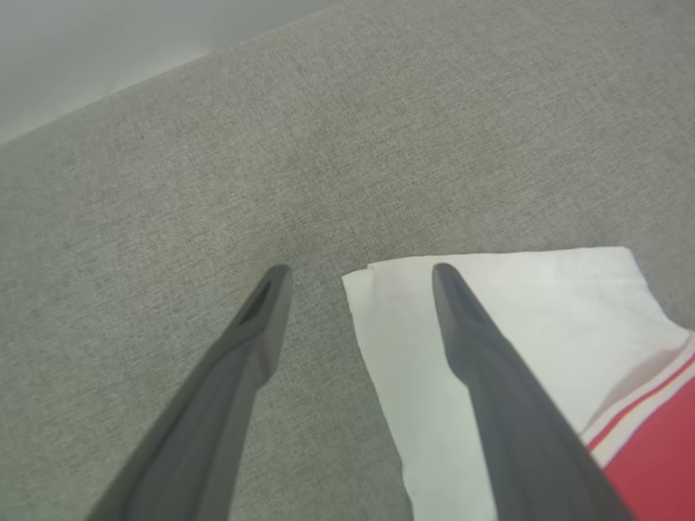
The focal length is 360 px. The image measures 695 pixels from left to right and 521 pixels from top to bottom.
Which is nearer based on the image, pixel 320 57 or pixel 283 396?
pixel 283 396

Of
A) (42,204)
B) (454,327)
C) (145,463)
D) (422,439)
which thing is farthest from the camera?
(42,204)

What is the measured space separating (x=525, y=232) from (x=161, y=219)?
0.182m

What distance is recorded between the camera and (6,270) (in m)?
0.182

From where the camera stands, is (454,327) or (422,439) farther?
(422,439)

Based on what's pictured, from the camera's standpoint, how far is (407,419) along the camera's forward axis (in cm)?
16.0

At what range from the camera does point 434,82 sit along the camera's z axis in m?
0.192

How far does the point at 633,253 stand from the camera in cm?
16.9

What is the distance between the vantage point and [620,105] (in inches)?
7.25

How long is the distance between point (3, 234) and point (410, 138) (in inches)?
8.45

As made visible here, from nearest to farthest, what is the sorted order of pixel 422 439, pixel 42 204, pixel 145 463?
pixel 145 463
pixel 422 439
pixel 42 204

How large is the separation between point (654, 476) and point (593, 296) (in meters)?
0.090

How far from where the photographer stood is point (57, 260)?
0.595 feet

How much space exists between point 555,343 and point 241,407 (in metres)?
0.149

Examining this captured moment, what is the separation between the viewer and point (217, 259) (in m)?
0.176

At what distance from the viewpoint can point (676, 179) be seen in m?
0.175

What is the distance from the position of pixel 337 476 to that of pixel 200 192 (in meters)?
0.149

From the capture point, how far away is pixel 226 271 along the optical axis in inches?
6.89

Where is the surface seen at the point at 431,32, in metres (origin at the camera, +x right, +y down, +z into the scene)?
(0.049, -0.135, 0.200)

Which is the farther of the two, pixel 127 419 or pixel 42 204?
pixel 42 204

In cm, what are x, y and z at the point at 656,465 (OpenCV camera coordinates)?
(14.7, 9.9, 15.5)

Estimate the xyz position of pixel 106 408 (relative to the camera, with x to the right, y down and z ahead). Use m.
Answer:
(-0.108, 0.066, 0.166)

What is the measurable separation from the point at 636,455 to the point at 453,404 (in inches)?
3.64
